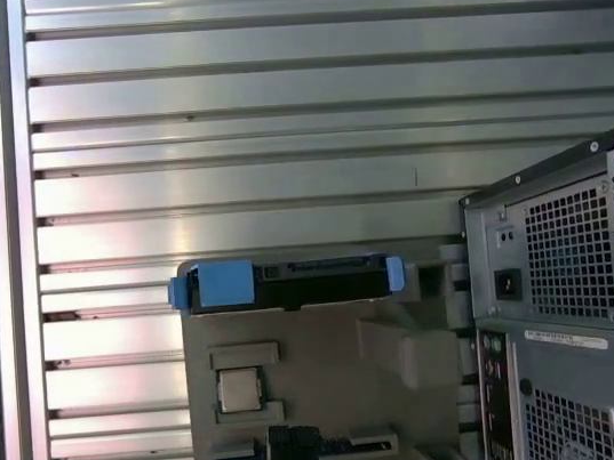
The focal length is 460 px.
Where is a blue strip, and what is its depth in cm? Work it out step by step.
Position in the image: (224, 280)
Opposite edges: (200, 285), (253, 281)
Apparent size = √((253 − 200)² + (285 − 281)²) = 53 px
Actual size ≈ 2.6 cm
Depth = focal length × actual size ÷ apparent size = 460 × 2.6 ÷ 53 = 22.6 cm
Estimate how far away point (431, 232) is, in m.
0.38
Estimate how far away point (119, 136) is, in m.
0.38
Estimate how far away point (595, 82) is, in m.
0.39
